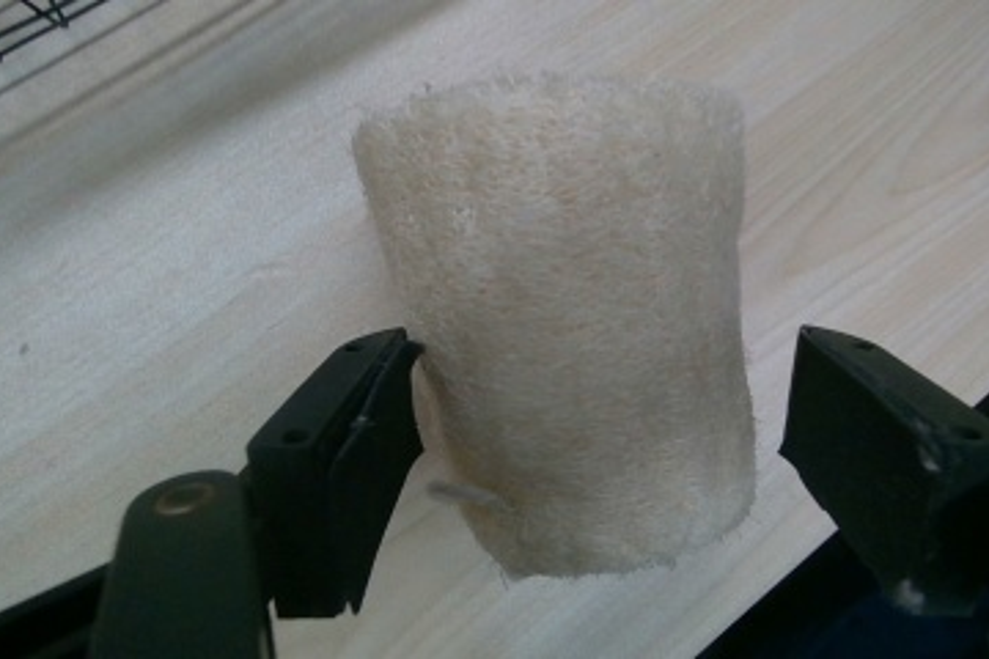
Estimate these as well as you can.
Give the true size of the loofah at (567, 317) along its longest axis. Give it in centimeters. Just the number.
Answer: 7.2
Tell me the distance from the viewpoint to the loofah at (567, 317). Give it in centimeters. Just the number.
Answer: 8.1
